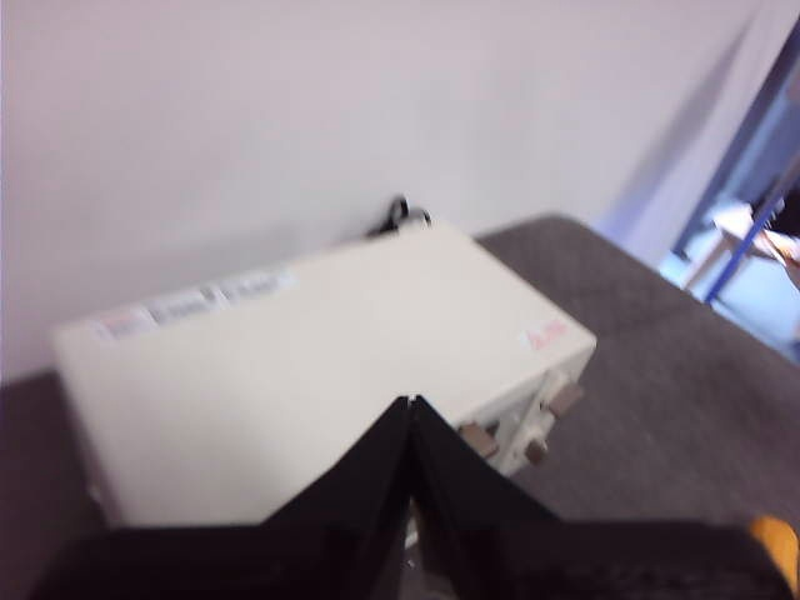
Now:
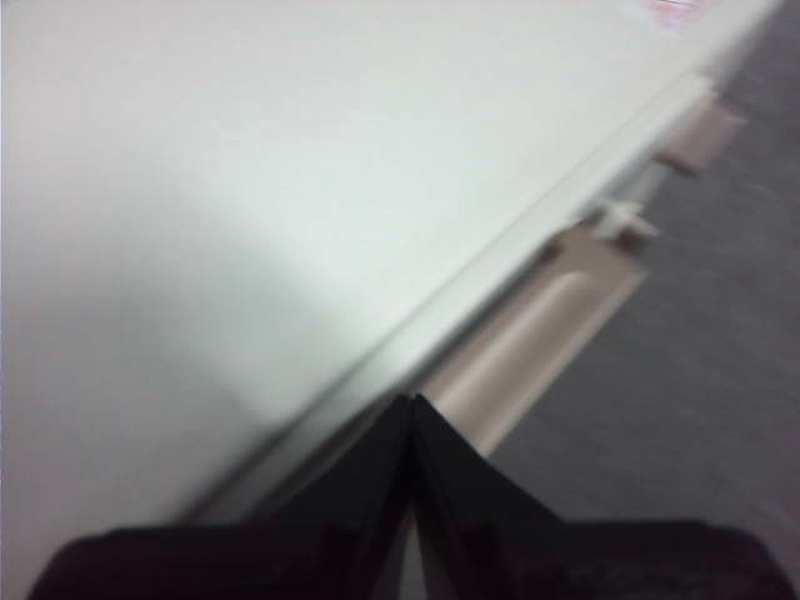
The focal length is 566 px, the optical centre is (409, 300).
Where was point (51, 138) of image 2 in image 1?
[288, 372]
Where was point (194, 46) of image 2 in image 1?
[343, 345]
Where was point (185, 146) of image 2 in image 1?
[335, 383]
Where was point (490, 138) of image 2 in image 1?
[452, 399]
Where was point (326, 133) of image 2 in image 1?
[388, 387]
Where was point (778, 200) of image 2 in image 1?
[660, 463]
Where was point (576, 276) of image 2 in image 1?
hidden
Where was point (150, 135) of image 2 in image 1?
[323, 377]
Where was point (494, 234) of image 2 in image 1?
hidden
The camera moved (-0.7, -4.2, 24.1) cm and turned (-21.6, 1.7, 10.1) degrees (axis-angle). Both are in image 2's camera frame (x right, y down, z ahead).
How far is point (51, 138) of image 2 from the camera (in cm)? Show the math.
Match in image 1: (288, 372)
Lens distortion: small
Corrected for the turn = (288, 372) rotated by (21.6, -1.7, -10.1) degrees = (264, 179)
Parallax in x = 264 − 51 = 213 px
Pixels from centre = 264 − 409 = -145 px
Depth = (focal length × move right − pixels from centre × move ahead) / parallax = (566 × (-0.7) − (-145) × 24.1) / 213 = (-396.2 − (-3494.5)) / 213 = 3098.3 / 213 = 14.5 cm
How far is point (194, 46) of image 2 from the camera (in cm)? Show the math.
Match in image 1: (343, 345)
Lens distortion: small
Corrected for the turn = (343, 345) rotated by (21.6, -1.7, -10.1) degrees = (313, 141)
Parallax in x = 313 − 194 = 119 px
Pixels from centre = 313 − 409 = -96 px
Depth = (focal length × move right − pixels from centre × move ahead) / parallax = (566 × (-0.7) − (-96) × 24.1) / 119 = (-396.2 − (-2313.6)) / 119 = 1917.4 / 119 = 16.1 cm
